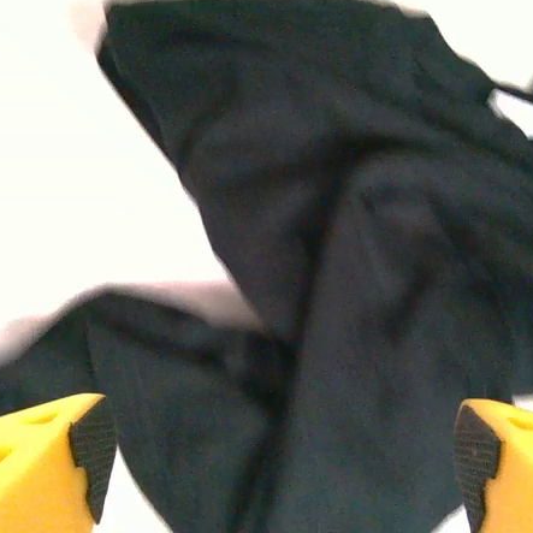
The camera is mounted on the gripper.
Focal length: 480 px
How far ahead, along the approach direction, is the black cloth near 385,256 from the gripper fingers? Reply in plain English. In the gripper's forward direction, the gap from the tips to the black cloth near 385,256 measures 15.1 centimeters.
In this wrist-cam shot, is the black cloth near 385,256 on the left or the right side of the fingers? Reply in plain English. The lateral correction needed for the black cloth near 385,256 is to the right.
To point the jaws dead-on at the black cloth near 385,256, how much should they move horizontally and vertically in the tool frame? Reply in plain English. To line the gripper up with the black cloth near 385,256 in its own frame, it should move 5.3 centimeters right and 4.0 centimeters down.
